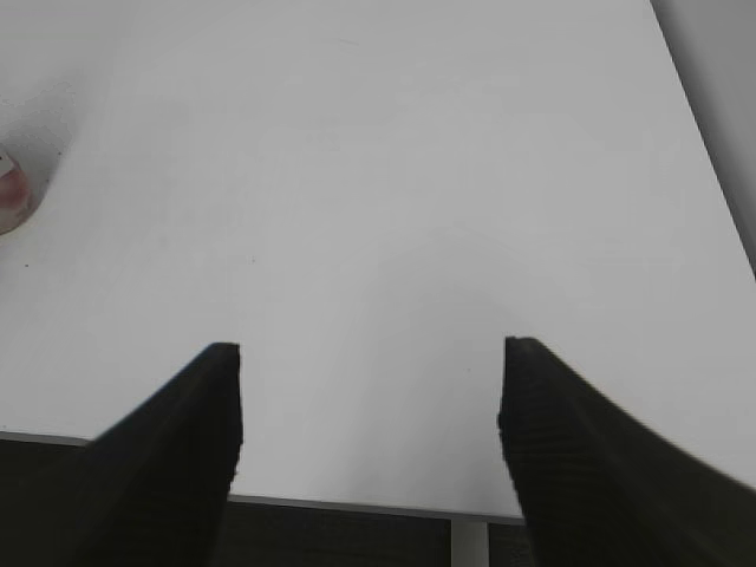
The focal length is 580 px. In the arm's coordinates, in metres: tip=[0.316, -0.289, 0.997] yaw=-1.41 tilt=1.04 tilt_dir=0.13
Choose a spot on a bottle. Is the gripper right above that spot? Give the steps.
Bottle: at (14, 182)
Spot straight below the gripper: (343, 563)
Error right in the image ≈ -0.234 m
Error up in the image ≈ 0.233 m
Image right, in the arm's axes = (cos(yaw), sin(yaw)) = (cos(-1.41), sin(-1.41)) = (0.160, -0.987)
Image up, in the arm's axes = (-sin(yaw), cos(yaw)) = (0.987, 0.160)
Move = error right * image right + error up * image up = -0.234 * (0.160, -0.987) + 0.233 * (0.987, 0.160) = (0.193, 0.268) m
Target = tip + move = (0.316, -0.289) + (0.193, 0.268) = (0.509, -0.021) m
Length of the move = sqrt(0.193^2 + 0.268^2) = 0.330 m
Lined up (within 0.02 m)? 0.330 >= 0.02, so no
